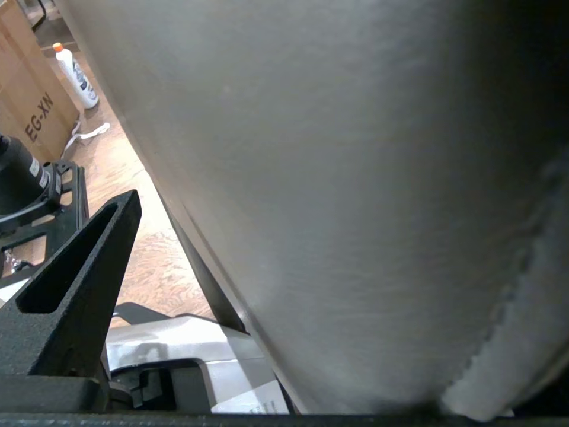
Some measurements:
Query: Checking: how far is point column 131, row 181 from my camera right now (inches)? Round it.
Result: roughly 49 inches
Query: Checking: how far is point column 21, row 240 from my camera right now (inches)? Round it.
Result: roughly 20 inches
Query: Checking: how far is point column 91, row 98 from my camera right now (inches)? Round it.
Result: roughly 62 inches
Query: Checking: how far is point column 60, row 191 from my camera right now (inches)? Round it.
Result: roughly 22 inches
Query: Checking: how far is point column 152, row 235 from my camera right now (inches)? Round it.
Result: roughly 42 inches
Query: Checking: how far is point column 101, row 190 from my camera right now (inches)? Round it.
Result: roughly 49 inches
